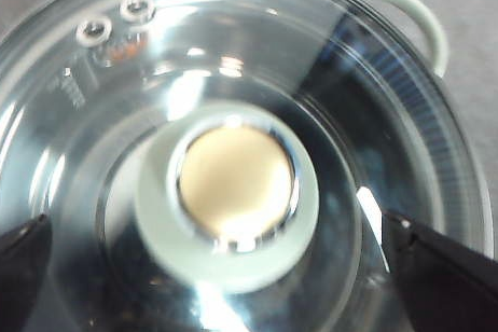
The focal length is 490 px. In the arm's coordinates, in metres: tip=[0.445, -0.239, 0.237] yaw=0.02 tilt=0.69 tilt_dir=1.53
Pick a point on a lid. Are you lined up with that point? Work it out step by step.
Lid: pixel (224, 213)
Where the gripper would land if it went straight down: (213, 239)
Error right in the picture ~ 0.004 m
Error up in the picture ~ 0.009 m
Picture right, in the arm's axes = (cos(yaw), sin(yaw)) = (cos(0.02), sin(0.02)) = (1.000, 0.020)
Picture up, in the arm's axes = (-sin(yaw), cos(yaw)) = (-0.020, 1.000)
Move = error right * picture right + error up * picture up = 0.004 * (1.000, 0.020) + 0.009 * (-0.020, 1.000) = (0.004, 0.009) m
Goal = tip + move = (0.445, -0.239) + (0.004, 0.009) = (0.449, -0.230) m
Distance to move = sqrt(0.004**2 + 0.009**2) = 0.010 m
Lined up (within 0.02 m)? 0.010 < 0.02, so yes
